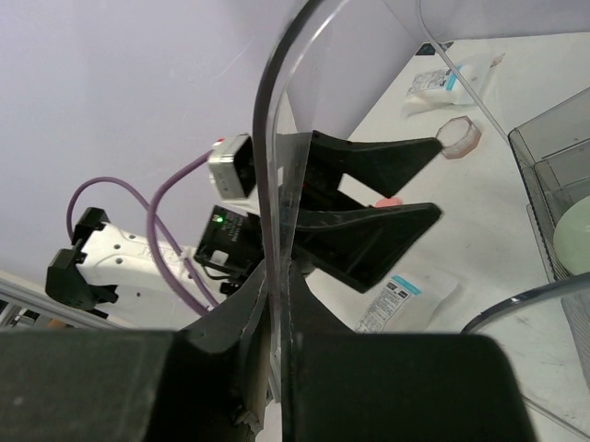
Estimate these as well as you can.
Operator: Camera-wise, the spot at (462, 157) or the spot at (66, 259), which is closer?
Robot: The closer one is the spot at (66, 259).
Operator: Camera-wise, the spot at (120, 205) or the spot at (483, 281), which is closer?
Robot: The closer one is the spot at (483, 281).
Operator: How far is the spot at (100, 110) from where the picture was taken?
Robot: Roughly 0.732 metres.
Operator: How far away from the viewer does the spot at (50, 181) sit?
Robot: It's roughly 0.759 metres from the lens.
